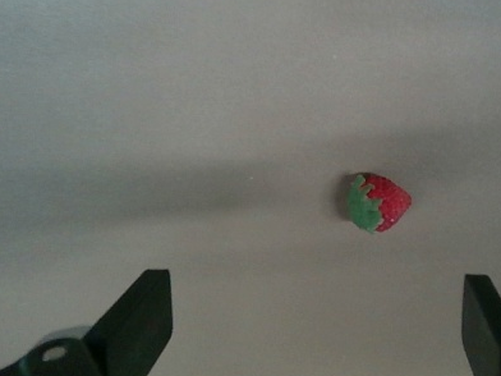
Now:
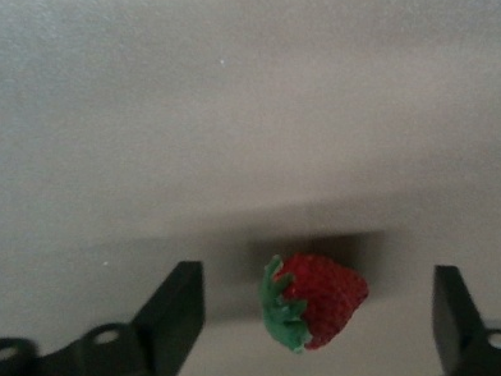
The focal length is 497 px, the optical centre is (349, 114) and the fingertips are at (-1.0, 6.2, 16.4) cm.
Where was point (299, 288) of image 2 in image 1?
[376, 192]
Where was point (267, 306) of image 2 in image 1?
[352, 202]
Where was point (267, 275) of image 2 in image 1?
[355, 186]
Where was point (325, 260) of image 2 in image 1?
[389, 182]
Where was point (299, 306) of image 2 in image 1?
[377, 202]
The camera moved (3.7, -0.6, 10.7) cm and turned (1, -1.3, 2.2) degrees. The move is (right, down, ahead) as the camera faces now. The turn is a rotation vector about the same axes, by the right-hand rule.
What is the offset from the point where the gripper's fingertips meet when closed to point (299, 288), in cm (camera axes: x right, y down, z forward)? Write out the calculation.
Match in image 1: (376, 192)
Lens distortion: small
With the camera's turn undone = (376, 192) rotated by (-1, 1.3, -2.2) degrees = (391, 200)
Disparity in x = 391 - 299 = 92 px
Pixels from centre = 391 - 349 = 42 px
Depth = (focal length · move right - pixels from centre · move ahead) / disparity = (497 · 3.7 - 42 · 10.7) / 92 = (1838.9 - 449.4) / 92 = 1389.5 / 92 = 15.1 cm
Right of the camera = (x - centre x) · depth / focal length = (299 - 349) · 15.1 / 497 = -1.5 cm
Down from the camera = (y - centre y) · depth / focal length = (288 - 114) · 15.1 / 497 = 5.3 cm
Offset = (right, down, depth) - fingertips = (-1.5, 5.3, 15.1) - (-1.0, 6.2, 16.4) = (-0.5, -0.9, -1.3) cm
Between the fingers? maybe
